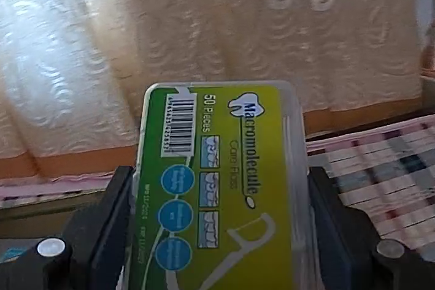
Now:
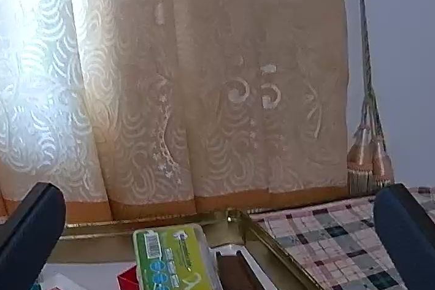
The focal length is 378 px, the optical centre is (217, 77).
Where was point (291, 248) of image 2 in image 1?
[359, 191]
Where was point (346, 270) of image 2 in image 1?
[425, 225]
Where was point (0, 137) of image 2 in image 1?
[12, 92]
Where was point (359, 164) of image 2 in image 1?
[434, 69]
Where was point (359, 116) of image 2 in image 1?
[430, 11]
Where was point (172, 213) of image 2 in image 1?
hidden
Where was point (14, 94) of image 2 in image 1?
[14, 43]
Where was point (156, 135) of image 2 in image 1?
[185, 60]
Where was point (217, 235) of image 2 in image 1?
hidden
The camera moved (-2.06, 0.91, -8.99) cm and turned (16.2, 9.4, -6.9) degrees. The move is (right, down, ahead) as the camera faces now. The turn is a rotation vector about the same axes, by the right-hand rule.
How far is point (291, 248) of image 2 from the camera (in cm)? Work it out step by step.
Match in image 1: (359, 191)
Lens distortion: too large to triangulate
Depth ≈ 35.3 cm
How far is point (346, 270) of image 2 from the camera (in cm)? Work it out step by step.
Match in image 1: (425, 225)
Lens distortion: too large to triangulate
Depth ≈ 29.9 cm
